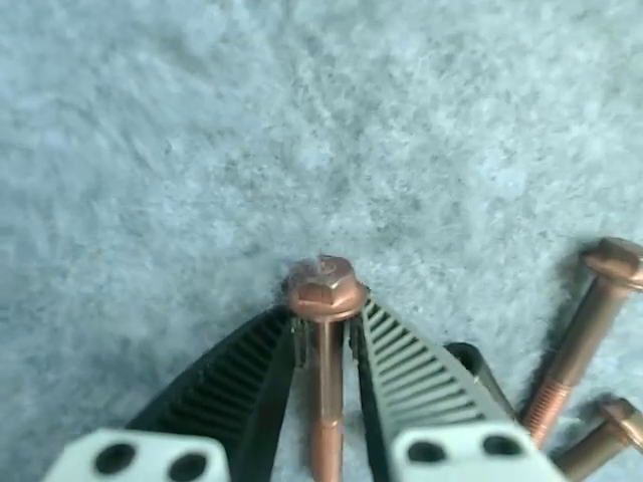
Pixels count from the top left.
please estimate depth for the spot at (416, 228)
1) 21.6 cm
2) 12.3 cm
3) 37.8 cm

2)

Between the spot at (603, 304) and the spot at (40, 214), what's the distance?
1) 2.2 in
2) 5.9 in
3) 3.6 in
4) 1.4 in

2)

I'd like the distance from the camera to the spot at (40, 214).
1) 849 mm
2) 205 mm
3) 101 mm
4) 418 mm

3)

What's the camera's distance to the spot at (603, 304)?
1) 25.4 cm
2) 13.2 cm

2)

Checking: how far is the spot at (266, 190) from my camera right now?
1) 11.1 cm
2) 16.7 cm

1)

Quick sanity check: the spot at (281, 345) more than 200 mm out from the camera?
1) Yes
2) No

2)

